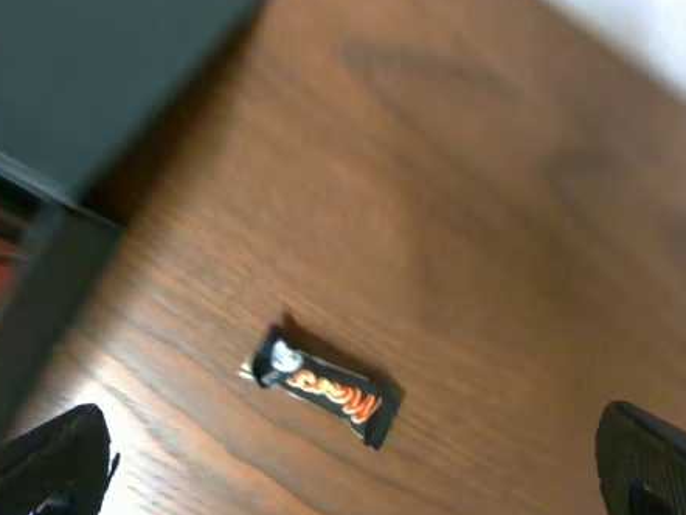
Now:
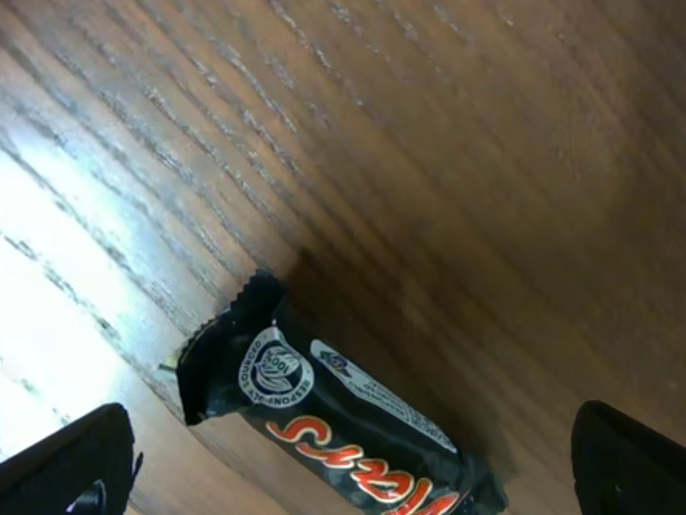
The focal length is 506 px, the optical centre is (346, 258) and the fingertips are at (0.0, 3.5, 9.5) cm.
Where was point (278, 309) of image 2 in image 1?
[280, 337]
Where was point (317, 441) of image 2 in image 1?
[308, 380]
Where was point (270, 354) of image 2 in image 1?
[282, 352]
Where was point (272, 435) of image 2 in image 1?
[289, 385]
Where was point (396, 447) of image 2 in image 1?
[340, 377]
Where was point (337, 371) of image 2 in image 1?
[311, 356]
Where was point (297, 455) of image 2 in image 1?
[301, 392]
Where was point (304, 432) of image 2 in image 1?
[302, 378]
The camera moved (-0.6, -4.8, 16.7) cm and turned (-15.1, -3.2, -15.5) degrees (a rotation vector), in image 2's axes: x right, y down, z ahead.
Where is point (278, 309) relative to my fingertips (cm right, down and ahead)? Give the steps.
Match in image 1: (280, 337)
Lens distortion: small
Corrected for the turn = (280, 337) rotated by (15.1, 3.2, 15.5) degrees = (308, 188)
Parallax in y = 188 − 309 = -121 px
Pixels from centre = 188 − 258 = -70 px
Depth = (focal length × move down − pixels from centre × move ahead) ÷ parallax = (506 × (-4.8) − (-70) × 16.7) ÷ (-121) = (-2428.8 − (-1169)) ÷ (-121) = -1259.8 ÷ (-121) = 10.4 cm
Right of the camera = (x − centre x) × depth ÷ focal length = (278 − 346) × 10.4 ÷ 506 = -1.4 cm
Down from the camera = (y − centre y) × depth ÷ focal length = (309 − 258) × 10.4 ÷ 506 = 1.0 cm
Offset = (right, down, depth) − fingertips = (-1.4, 1.0, 10.4) − (0.0, 3.5, 9.5) = (-1.4, -2.5, 0.9) cm
Is that point where the fingertips would close? no
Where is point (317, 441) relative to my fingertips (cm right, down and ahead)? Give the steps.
Match in image 1: (308, 380)
Lens distortion: small
Corrected for the turn = (308, 380) rotated by (15.1, 3.2, 15.5) degrees = (324, 235)
Parallax in y = 235 − 441 = -206 px
Pixels from centre = 235 − 258 = -23 px
Depth = (focal length × move down − pixels from centre × move ahead) ÷ parallax = (506 × (-4.8) − (-23) × 16.7) ÷ (-206) = (-2428.8 − (-384.1)) ÷ (-206) = -2044.7 ÷ (-206) = 9.9 cm
Right of the camera = (x − centre x) × depth ÷ focal length = (317 − 346) × 9.9 ÷ 506 = -0.6 cm
Down from the camera = (y − centre y) × depth ÷ focal length = (441 − 258) × 9.9 ÷ 506 = 3.6 cm
Offset = (right, down, depth) − fingertips = (-0.6, 3.6, 9.9) − (0.0, 3.5, 9.5) = (-0.6, 0.1, 0.4) cm
Is that point where the fingertips would close? yes
